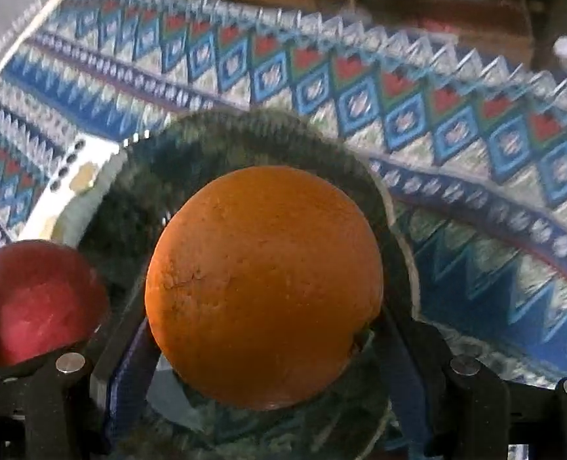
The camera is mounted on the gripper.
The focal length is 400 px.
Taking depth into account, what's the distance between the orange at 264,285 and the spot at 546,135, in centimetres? 21
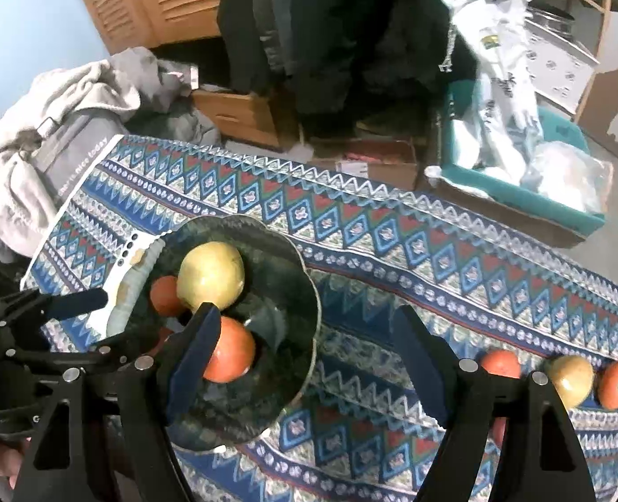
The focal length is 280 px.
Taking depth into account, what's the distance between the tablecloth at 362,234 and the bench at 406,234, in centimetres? 5
